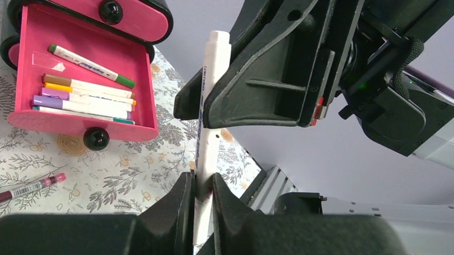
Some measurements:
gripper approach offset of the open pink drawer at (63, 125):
12.3 centimeters
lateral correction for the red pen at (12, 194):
Left
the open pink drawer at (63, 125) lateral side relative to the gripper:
Left
